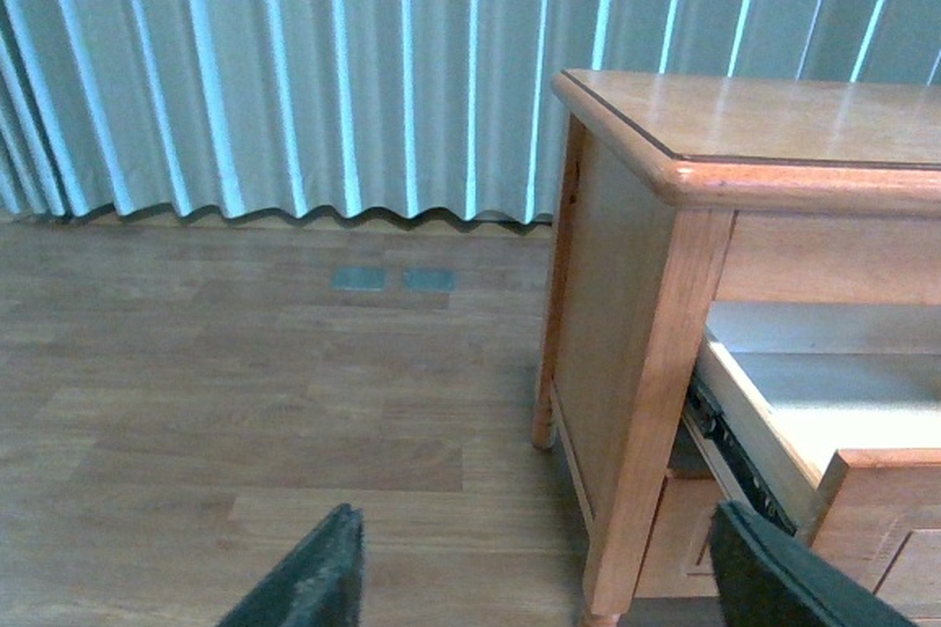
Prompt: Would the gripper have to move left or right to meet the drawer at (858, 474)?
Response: right

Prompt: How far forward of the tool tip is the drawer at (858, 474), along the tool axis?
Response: 15.9cm

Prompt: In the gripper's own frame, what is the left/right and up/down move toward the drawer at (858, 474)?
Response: 16.8cm to the right and 11.0cm down

